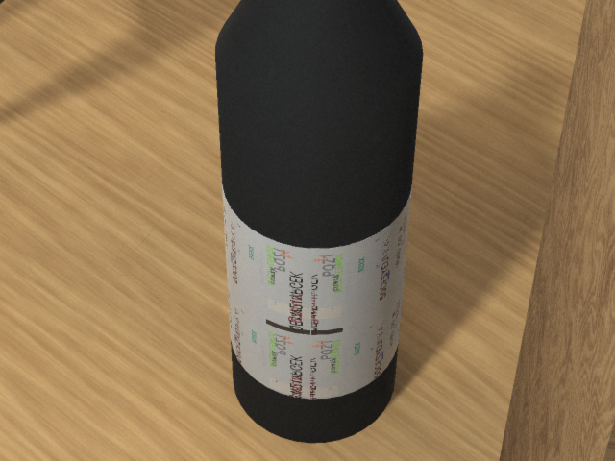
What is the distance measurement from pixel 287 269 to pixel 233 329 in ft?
0.284

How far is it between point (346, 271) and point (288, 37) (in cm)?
12.8

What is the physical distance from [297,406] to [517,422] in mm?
153

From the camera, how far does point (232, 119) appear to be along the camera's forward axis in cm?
61.6

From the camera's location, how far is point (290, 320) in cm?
68.9

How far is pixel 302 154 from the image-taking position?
60.4 centimetres

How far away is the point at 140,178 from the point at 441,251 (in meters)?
0.188

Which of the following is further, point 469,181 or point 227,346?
point 469,181

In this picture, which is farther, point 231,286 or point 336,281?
point 231,286

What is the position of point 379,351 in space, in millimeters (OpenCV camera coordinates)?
(36, 60, 726)

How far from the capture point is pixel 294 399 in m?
0.736

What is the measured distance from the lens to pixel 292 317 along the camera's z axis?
2.252 feet

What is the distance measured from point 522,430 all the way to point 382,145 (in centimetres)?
13.1

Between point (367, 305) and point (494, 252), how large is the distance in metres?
0.183

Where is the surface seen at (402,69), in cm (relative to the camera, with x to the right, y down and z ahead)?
(3.9, -6.6, 59.9)

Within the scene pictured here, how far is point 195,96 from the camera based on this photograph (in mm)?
938

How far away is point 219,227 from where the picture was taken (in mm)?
863

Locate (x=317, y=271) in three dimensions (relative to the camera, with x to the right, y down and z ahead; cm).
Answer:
(0.5, 1.8, 65.9)

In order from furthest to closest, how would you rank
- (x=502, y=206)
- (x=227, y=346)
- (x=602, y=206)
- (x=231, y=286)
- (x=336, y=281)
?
(x=502, y=206), (x=227, y=346), (x=231, y=286), (x=336, y=281), (x=602, y=206)

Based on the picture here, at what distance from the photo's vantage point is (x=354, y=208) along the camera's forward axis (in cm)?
63.2

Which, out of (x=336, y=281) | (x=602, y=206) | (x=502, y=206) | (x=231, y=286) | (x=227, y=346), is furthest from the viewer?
(x=502, y=206)

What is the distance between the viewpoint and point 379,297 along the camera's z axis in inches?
27.22
